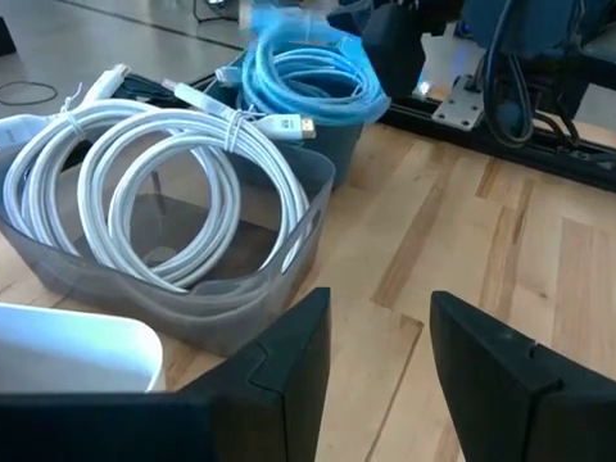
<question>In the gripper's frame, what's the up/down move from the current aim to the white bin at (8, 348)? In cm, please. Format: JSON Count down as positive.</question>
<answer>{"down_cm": 6.4}</answer>
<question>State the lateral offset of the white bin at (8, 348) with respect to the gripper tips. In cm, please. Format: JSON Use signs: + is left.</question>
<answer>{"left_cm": 17.3}</answer>
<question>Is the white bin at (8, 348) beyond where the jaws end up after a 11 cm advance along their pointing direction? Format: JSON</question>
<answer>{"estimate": false}</answer>
